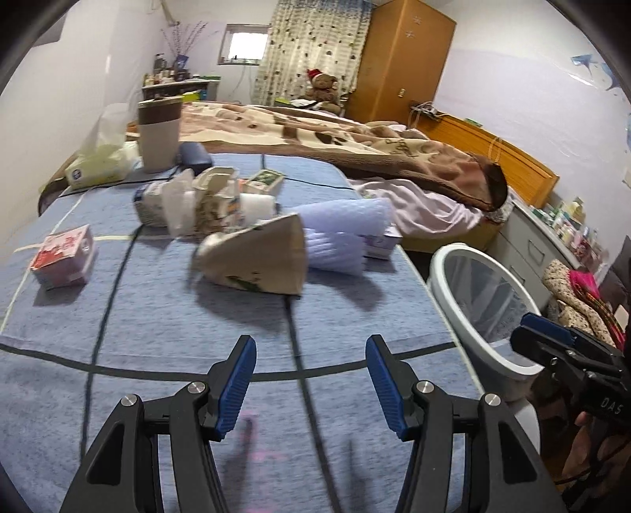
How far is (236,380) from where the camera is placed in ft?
0.275

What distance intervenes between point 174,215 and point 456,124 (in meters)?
1.974

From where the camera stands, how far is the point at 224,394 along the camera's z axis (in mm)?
72

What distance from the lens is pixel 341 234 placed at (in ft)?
0.740

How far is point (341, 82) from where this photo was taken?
1.985 meters

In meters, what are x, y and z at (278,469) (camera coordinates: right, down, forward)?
(-0.021, 0.113, 0.109)

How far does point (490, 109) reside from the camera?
3.497 feet

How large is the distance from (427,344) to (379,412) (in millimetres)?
85

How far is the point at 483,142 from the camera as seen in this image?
1115mm

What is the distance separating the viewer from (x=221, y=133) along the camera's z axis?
69.6cm

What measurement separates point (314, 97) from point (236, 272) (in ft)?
8.699

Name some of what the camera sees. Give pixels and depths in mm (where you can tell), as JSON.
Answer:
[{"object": "flattened carton", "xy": [260, 257], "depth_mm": 190}, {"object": "small box", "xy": [63, 257]}, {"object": "cup", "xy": [159, 131], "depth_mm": 291}, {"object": "tissue pack", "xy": [98, 166]}, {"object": "ribbed roll", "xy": [343, 236], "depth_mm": 226}, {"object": "table", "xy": [165, 315], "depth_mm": 165}]

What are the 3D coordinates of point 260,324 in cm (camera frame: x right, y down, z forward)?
(-4.1, 3.7, 18.3)

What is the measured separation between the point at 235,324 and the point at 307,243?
98 millimetres

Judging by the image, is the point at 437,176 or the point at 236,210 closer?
the point at 236,210

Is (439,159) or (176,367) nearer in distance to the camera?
(176,367)

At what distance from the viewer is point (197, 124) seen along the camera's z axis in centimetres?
78.4
